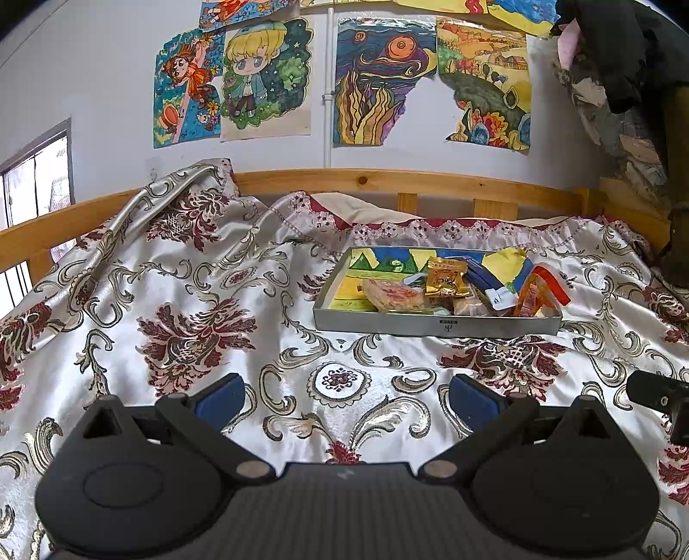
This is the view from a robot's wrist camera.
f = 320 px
[INFO] the spot at pixel [593, 197] depth (from camera): 627 mm
[INFO] the spot at pixel [619, 329] depth (from camera): 350 mm
[INFO] the spot at pixel [254, 64] depth (from camera): 664 mm
[INFO] the spot at pixel [119, 118] depth (from camera): 735 mm
[INFO] the spot at pixel [372, 350] depth (from camera): 408 mm
[INFO] the spot at pixel [172, 77] depth (from camera): 681 mm
[INFO] the spot at pixel [383, 519] distance to camera: 45 mm
